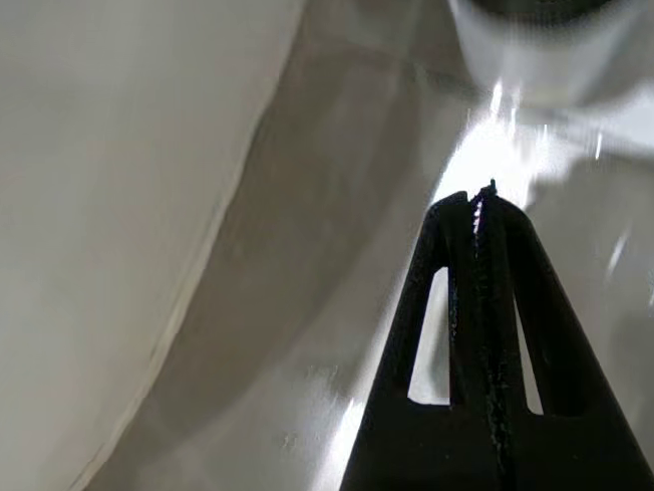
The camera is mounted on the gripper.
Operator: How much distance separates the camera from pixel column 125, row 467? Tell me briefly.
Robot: Relative to the camera, pixel column 125, row 467 sits at a depth of 23.2 centimetres.
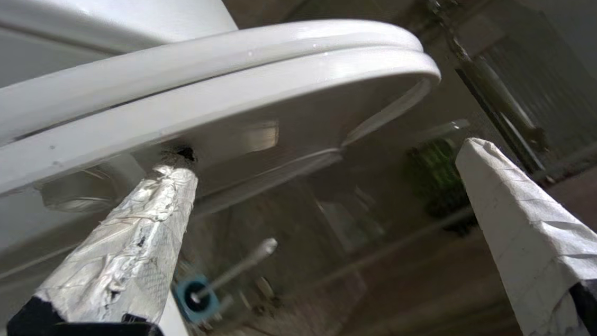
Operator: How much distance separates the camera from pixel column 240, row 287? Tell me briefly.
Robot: Relative to the camera, pixel column 240, row 287 sits at a depth of 83.9 centimetres.
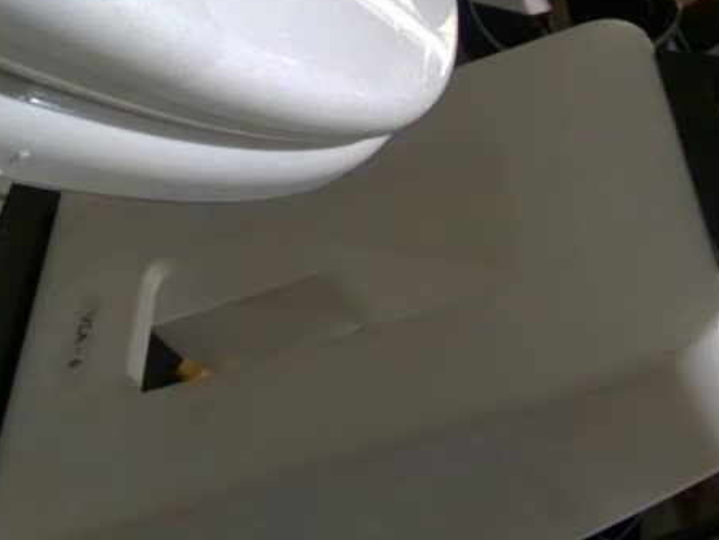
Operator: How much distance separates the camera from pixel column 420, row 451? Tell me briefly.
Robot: Relative to the camera, pixel column 420, row 451 sits at a depth of 30.5 centimetres.
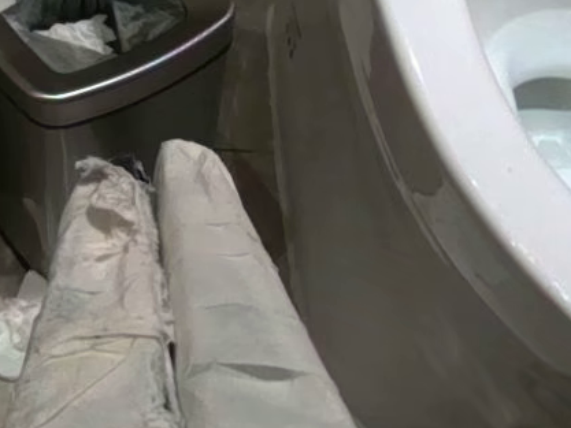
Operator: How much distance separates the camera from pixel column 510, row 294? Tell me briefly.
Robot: Relative to the camera, pixel column 510, row 294 sits at a depth of 44.3 centimetres.
